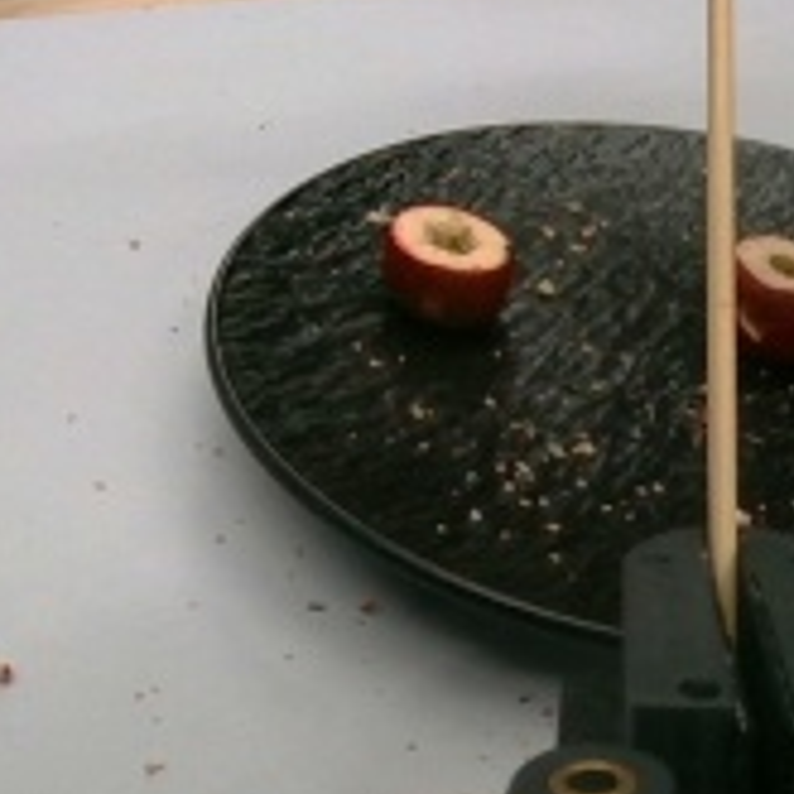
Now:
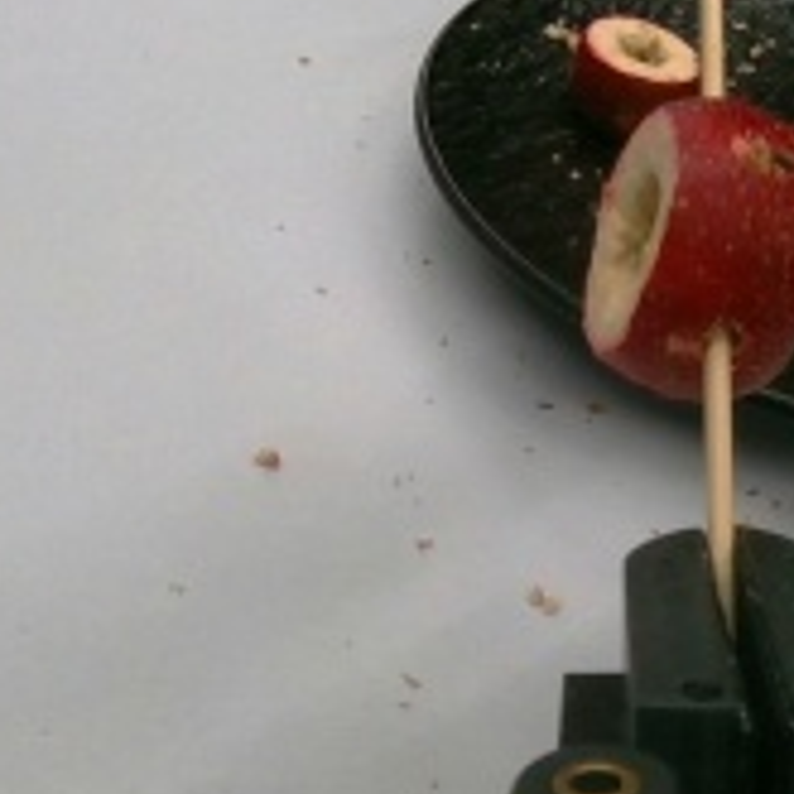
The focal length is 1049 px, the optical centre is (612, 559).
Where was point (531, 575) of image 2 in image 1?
out of view
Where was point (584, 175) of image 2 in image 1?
[385, 363]
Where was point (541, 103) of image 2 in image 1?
[353, 290]
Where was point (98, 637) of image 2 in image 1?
out of view
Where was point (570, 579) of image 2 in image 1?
out of view
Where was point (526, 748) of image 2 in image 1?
out of view
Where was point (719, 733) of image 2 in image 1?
on the gripper
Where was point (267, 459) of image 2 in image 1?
out of view
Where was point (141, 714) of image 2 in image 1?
out of view
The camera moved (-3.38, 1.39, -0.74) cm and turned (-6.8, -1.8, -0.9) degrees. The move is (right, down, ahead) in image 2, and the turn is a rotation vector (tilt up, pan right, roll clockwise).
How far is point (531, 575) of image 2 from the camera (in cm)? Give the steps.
Same point in image 1: out of view, so can't triangulate
Depth by eye ~ 16.8 cm
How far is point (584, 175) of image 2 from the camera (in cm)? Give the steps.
Same point in image 1: (385, 363)
Lens distortion: small
Corrected for the turn = (385, 363) rotated by (6.8, 1.8, 0.9) degrees = (417, 229)
Shift in x = 417 - 584 = -167 px
Pixels from centre = 417 - 612 = -195 px
Depth = (focal length * move right - pixels from centre * move ahead) / shift = (1049 * (-3.38) - (-195) * (-0.74)) / (-167) = (-3545.62 - 144.3) / (-167) = -3689.92 / (-167) = 22.1 cm
